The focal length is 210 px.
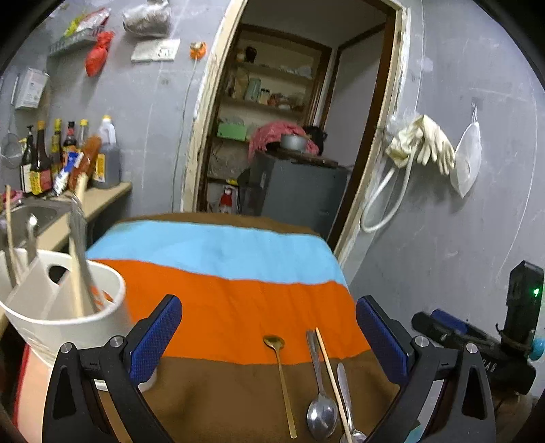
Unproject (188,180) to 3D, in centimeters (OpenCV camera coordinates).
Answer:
(-28.8, -20.3, 68.9)

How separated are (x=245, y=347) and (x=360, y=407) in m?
0.165

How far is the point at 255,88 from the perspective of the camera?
156.8cm

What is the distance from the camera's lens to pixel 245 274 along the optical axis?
1.167 ft

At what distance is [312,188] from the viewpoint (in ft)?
3.850

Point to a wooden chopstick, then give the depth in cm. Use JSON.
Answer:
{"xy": [332, 378], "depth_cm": 20.4}

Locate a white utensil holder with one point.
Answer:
(65, 307)

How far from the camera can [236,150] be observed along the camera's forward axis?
6.071 ft

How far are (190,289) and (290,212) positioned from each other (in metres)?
0.981

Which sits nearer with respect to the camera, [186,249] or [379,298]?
[186,249]

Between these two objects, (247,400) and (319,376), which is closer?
(247,400)

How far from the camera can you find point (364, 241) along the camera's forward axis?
926 mm

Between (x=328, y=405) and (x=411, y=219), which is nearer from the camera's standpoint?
(x=328, y=405)

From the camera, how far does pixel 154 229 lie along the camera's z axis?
38.2cm

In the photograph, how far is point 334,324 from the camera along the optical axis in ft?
0.990

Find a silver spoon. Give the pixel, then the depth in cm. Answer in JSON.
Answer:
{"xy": [320, 406], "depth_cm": 16.5}

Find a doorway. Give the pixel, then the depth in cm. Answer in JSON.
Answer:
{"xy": [290, 136], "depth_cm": 129.5}

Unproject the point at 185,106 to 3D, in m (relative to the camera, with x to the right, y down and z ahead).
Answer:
(-0.276, -0.431, 0.553)

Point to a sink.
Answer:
(37, 213)

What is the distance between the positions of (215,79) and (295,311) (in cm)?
72.5

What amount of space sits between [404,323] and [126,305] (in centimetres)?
87.1

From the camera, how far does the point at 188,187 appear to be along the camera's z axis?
2.307ft

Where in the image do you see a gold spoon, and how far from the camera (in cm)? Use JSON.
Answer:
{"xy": [282, 378], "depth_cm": 20.0}
